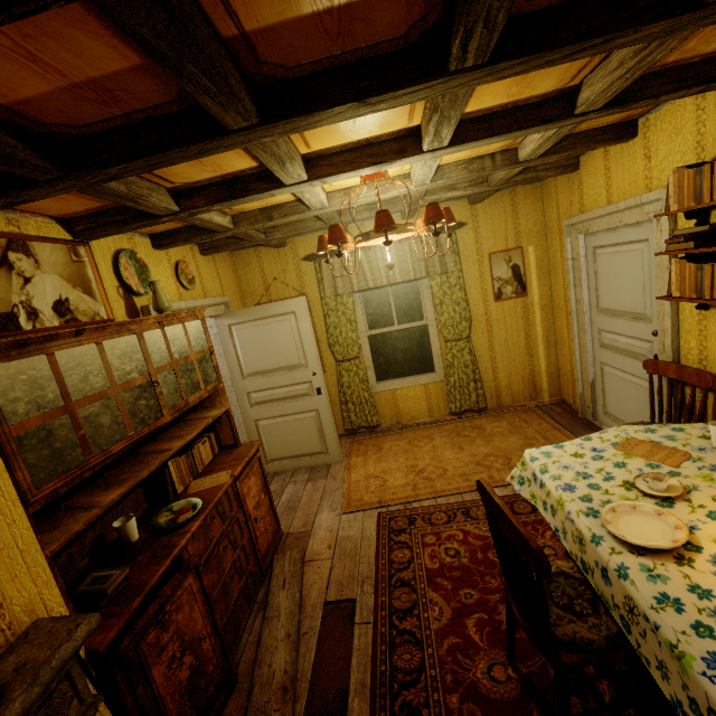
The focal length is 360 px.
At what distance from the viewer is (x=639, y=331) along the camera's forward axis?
322cm

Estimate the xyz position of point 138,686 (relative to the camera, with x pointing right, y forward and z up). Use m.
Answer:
(-0.96, 1.56, -1.43)

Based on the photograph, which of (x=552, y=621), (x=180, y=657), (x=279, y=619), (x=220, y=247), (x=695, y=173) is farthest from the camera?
(x=220, y=247)

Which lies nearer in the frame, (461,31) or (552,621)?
(461,31)

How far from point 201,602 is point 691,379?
3.44m

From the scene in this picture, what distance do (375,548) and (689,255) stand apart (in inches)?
120

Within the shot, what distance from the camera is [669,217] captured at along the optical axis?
2547 millimetres

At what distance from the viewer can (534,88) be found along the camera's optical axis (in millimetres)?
1860

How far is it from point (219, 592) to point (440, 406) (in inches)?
142

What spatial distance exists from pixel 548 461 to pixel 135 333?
2.56 meters

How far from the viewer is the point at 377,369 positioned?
5180 millimetres

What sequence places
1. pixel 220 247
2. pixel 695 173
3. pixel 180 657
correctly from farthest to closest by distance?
pixel 220 247 > pixel 695 173 > pixel 180 657

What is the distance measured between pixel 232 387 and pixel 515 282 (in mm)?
3864

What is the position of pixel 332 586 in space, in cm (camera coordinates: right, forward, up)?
(-19, 268, -171)

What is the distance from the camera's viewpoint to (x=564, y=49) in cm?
130

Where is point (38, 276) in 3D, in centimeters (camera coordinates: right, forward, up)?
(-186, 209, 47)

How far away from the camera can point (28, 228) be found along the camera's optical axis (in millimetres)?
2094

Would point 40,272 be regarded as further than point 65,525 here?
Yes

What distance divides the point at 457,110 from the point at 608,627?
230 centimetres

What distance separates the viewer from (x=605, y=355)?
3812mm

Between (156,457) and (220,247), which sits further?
(220,247)

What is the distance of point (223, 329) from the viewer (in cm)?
422

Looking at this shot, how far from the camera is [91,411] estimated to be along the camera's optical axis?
5.65 feet
